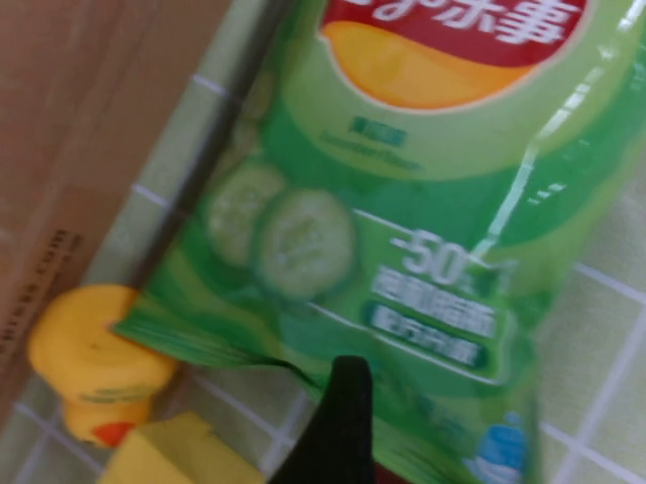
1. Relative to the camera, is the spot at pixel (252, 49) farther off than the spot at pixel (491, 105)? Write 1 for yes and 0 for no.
1
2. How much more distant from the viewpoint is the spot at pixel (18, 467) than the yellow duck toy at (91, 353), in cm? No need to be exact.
5 cm.
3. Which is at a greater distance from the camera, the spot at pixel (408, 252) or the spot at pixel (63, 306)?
The spot at pixel (63, 306).
